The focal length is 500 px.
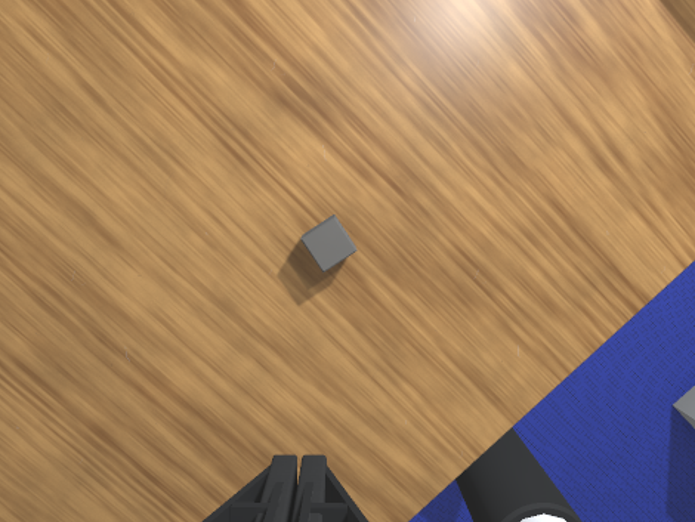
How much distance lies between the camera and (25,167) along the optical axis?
15.66 inches

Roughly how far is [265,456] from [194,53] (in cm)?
34.2

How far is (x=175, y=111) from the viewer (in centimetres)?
39.5

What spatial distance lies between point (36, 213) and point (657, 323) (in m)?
1.32

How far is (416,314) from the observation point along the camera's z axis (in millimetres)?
431

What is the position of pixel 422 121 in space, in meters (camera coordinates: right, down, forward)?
(0.060, -0.112, 0.404)

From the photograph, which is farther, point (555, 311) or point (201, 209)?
point (555, 311)

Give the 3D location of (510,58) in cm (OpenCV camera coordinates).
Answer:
(13.0, -16.1, 39.9)

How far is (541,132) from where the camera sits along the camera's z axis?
409 millimetres

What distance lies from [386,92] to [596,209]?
0.658ft

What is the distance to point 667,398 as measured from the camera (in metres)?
1.27

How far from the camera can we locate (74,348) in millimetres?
424

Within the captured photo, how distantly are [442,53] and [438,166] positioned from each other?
3.45 inches

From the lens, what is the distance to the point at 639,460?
4.258ft

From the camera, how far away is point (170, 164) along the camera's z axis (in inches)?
15.82
